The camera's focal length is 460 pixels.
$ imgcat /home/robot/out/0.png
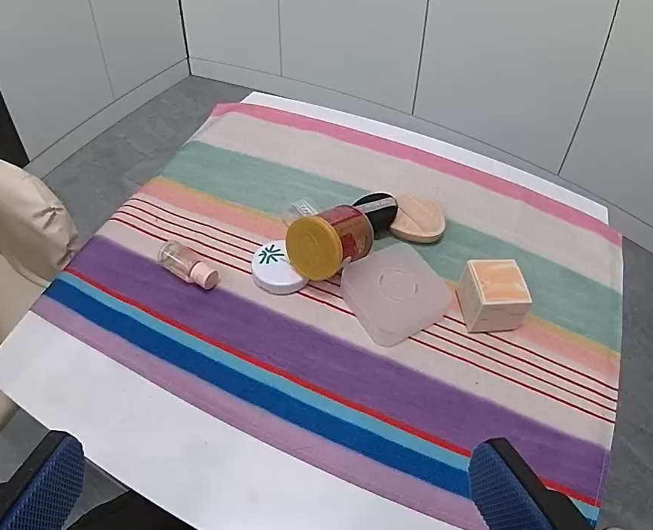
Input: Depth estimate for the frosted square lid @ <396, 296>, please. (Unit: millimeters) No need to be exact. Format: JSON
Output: {"answer_mm": 401}
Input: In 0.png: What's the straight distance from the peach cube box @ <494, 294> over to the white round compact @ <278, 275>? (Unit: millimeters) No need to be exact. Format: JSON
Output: {"answer_mm": 192}
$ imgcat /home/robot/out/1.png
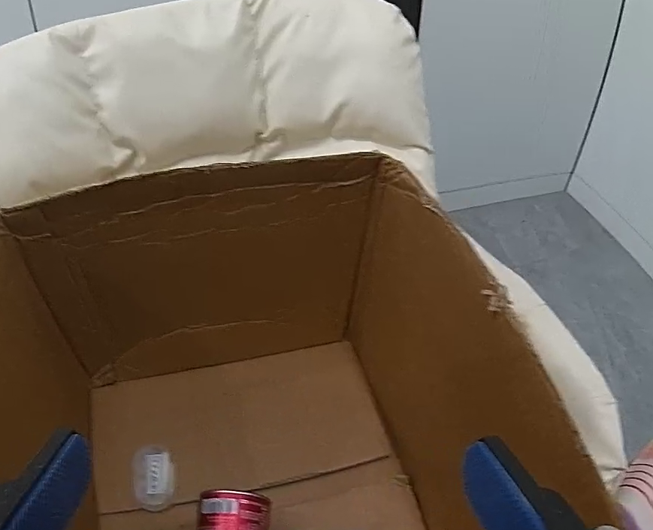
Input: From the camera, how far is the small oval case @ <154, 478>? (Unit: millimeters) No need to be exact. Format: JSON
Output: {"answer_mm": 324}
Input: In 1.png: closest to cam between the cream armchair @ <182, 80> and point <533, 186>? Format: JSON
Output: {"answer": "cream armchair @ <182, 80>"}
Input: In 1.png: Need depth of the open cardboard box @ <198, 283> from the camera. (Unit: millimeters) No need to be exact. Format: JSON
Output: {"answer_mm": 359}
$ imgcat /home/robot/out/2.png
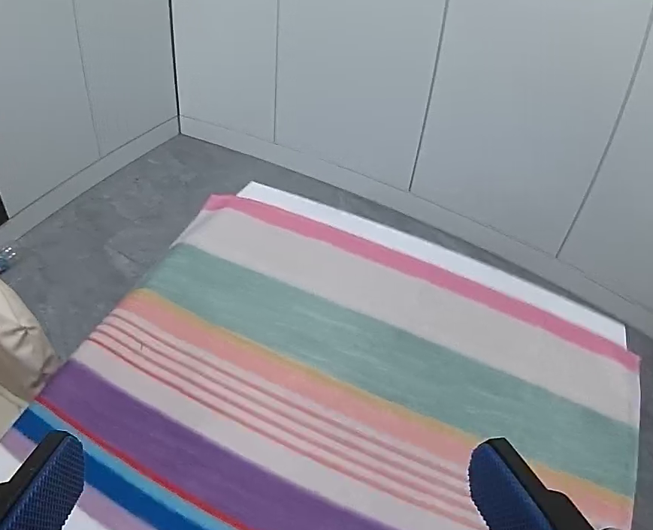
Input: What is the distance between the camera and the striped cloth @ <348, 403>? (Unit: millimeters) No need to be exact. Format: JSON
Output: {"answer_mm": 395}
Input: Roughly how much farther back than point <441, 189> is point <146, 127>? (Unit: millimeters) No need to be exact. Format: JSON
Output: {"answer_mm": 209}
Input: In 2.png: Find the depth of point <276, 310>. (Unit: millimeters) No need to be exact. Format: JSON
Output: {"answer_mm": 465}
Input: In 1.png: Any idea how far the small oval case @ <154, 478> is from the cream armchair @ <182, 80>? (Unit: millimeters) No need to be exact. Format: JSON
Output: {"answer_mm": 362}
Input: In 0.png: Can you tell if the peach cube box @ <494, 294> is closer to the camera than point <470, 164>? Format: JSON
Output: {"answer": true}
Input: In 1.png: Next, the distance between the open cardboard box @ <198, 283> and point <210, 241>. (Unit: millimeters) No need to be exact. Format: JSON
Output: {"answer_mm": 44}
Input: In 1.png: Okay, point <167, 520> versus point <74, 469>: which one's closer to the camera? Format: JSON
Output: {"answer": "point <74, 469>"}
